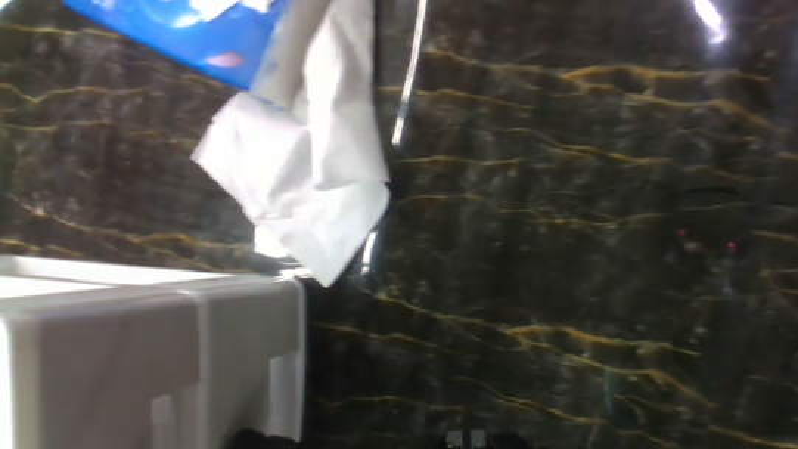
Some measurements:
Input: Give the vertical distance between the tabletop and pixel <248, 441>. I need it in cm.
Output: 7.8 cm
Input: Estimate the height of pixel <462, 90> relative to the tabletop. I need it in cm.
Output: 0.0 cm
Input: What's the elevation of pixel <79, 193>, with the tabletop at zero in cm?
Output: 0.0 cm
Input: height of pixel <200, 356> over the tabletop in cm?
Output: 10.3 cm
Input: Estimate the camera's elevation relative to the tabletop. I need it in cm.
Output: 37.4 cm
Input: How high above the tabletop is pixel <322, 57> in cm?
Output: 2.7 cm
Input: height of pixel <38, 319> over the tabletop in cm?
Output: 18.3 cm
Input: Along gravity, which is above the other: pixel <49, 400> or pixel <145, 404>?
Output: pixel <49, 400>
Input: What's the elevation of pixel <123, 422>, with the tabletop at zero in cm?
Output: 15.1 cm
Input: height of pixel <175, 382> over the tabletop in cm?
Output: 12.0 cm
